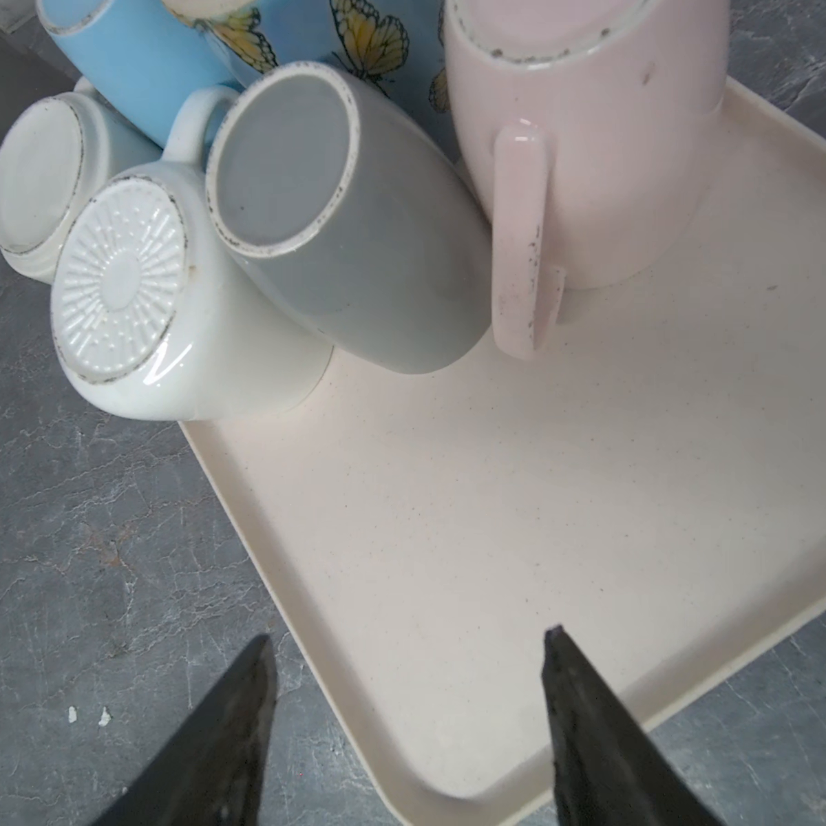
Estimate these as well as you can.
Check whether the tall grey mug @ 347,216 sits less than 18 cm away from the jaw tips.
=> yes
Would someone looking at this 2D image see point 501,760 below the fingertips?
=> yes
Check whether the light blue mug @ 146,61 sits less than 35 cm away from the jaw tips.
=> yes
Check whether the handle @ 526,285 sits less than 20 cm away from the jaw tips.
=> yes
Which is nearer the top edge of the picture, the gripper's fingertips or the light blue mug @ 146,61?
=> the light blue mug @ 146,61
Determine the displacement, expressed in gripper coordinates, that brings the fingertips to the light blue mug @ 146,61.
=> left 9.8 cm, up 11.6 cm, forward 14.6 cm
